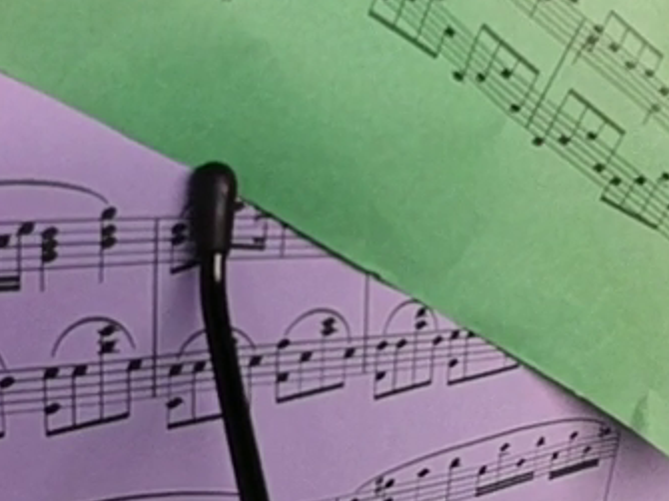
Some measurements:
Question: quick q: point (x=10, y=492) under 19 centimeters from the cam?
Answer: Yes

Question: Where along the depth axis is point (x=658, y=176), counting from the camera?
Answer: 13 centimeters

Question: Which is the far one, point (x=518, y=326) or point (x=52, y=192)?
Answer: Point (x=518, y=326)

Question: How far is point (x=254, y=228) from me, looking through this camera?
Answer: 9 centimeters

